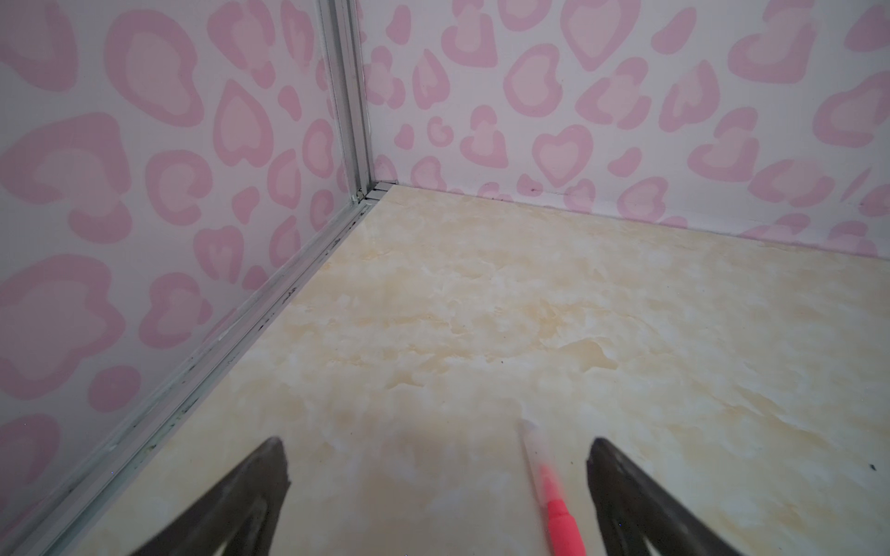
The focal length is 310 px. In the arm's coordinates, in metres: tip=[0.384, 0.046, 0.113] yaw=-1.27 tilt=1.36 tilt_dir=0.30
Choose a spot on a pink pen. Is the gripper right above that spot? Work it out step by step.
Pink pen: at (561, 517)
Spot straight below the gripper: (428, 554)
Offset right in the image: about 0.069 m
Offset up in the image: about 0.011 m
Image right, in the arm's axes = (cos(yaw), sin(yaw)) = (cos(-1.27), sin(-1.27)) = (0.296, -0.955)
Image up, in the arm's axes = (-sin(yaw), cos(yaw)) = (0.955, 0.296)
Move = offset right * image right + offset up * image up = 0.069 * (0.296, -0.955) + 0.011 * (0.955, 0.296) = (0.031, -0.063) m
New position = tip + move = (0.384, 0.046) + (0.031, -0.063) = (0.415, -0.017) m
Distance to move = sqrt(0.031^2 + (-0.063)^2) = 0.070 m
Lined up (within 0.02 m)? 0.070 >= 0.02, so no
